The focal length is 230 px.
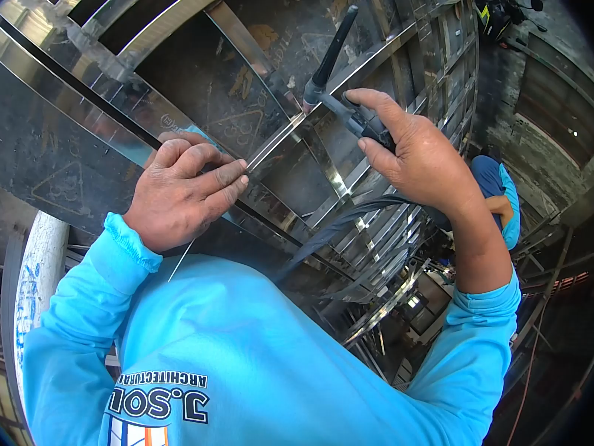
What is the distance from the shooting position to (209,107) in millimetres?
248

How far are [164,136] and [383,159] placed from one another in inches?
8.94

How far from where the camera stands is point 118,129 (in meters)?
0.153

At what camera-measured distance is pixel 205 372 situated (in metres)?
0.146

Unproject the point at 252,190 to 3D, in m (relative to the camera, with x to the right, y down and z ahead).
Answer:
(-0.062, -0.045, 0.314)

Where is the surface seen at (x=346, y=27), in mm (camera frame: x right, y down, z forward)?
(46, -165, 139)

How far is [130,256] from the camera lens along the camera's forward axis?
18.7 cm

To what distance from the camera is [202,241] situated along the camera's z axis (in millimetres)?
370

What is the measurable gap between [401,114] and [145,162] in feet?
0.839

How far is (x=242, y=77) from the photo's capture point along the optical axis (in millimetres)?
247

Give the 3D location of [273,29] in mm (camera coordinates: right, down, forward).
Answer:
(-27, -253, 219)

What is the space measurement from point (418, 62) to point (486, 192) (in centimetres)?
95.8

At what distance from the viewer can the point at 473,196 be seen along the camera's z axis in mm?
165

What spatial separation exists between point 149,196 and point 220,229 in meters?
0.197

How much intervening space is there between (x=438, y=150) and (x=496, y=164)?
1.252 m

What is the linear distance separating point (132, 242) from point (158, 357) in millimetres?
117

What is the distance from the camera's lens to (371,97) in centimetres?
18.1

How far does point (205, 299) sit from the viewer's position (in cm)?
24.1
